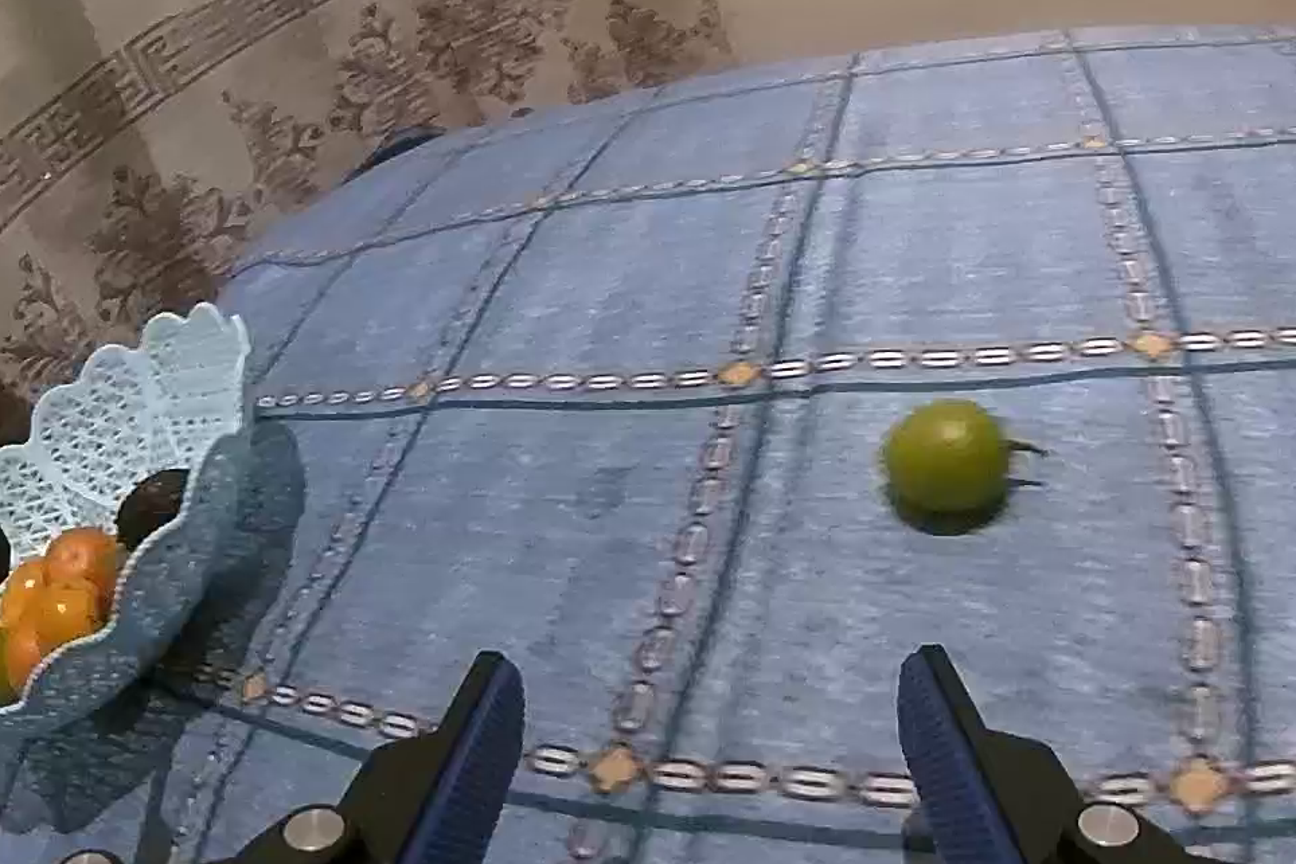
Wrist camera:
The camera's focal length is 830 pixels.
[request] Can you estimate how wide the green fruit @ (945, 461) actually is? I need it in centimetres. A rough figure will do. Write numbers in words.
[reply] three centimetres
